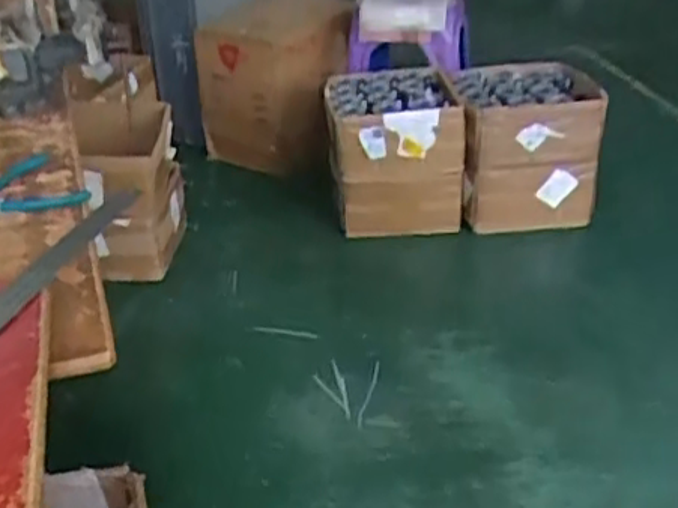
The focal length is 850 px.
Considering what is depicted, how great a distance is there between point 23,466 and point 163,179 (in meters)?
1.828

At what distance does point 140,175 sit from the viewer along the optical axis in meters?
2.077

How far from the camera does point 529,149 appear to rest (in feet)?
6.893

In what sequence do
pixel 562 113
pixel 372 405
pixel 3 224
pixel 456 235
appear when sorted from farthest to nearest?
pixel 456 235
pixel 562 113
pixel 372 405
pixel 3 224

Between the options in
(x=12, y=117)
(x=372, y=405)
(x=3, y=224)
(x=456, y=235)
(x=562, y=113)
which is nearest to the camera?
(x=3, y=224)

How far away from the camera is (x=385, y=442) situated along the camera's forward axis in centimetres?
162.5

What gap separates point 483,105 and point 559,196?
32.6 cm

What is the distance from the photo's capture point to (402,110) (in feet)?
7.167

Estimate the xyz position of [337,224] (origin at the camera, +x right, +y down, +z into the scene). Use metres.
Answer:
(-0.004, -0.082, 2.370)

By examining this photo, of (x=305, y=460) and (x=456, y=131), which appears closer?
(x=305, y=460)

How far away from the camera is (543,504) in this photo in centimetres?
147.7

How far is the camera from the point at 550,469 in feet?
5.047

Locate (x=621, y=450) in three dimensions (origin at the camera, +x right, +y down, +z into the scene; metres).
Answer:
(0.532, 0.370, 1.630)

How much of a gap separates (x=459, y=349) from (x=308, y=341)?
0.340m

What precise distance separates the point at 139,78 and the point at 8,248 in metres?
1.777

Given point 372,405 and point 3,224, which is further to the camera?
point 372,405

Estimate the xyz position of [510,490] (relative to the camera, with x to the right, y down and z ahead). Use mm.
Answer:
(301, 417, 1512)

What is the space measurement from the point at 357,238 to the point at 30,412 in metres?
1.801

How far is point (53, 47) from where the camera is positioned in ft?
3.871

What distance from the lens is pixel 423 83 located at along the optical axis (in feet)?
7.434

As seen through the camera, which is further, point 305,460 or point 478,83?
point 478,83

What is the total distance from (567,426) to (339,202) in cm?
93.5

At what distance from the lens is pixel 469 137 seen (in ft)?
7.012
